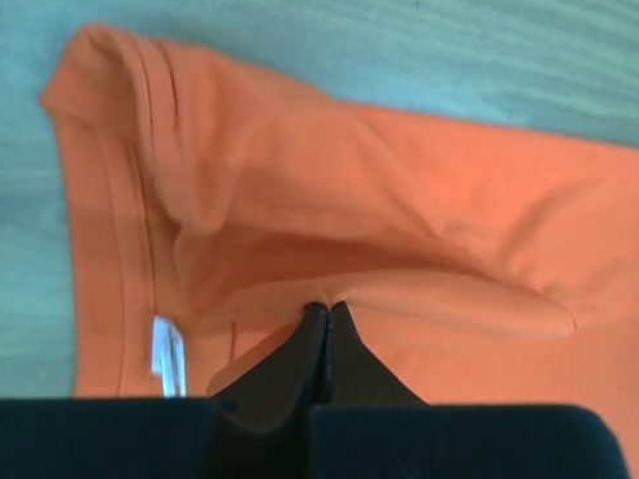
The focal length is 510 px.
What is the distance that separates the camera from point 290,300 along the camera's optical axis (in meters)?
0.209

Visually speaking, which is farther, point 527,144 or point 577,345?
point 577,345

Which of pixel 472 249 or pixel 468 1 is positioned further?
pixel 472 249

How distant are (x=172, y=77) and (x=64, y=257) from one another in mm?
80

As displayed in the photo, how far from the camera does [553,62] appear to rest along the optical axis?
236 mm

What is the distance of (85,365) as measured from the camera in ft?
0.679

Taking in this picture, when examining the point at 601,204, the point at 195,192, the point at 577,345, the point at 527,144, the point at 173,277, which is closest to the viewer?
the point at 195,192

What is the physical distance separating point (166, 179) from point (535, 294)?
0.637 ft

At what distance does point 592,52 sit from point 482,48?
0.211 ft

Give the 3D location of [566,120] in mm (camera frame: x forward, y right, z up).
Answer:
(248, 124, 60)

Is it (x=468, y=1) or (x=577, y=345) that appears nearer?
(x=468, y=1)

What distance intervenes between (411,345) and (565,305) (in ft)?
0.306

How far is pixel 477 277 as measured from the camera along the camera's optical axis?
0.249m

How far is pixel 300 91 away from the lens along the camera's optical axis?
198 mm

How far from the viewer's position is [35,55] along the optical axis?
0.176m

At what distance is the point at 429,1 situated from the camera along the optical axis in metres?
0.211

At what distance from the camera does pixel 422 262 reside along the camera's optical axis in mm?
237

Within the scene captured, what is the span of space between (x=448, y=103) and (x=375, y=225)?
6.4 centimetres

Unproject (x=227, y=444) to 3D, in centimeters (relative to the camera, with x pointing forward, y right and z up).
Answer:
(4.0, -0.7, -1.6)

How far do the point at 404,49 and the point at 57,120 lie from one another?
13.6cm

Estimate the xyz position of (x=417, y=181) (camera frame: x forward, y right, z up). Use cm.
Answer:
(22.3, 4.4, 2.6)

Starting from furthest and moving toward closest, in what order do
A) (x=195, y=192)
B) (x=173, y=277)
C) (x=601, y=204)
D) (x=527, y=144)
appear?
(x=601, y=204) → (x=527, y=144) → (x=173, y=277) → (x=195, y=192)

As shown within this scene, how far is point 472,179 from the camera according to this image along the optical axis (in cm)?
23.7
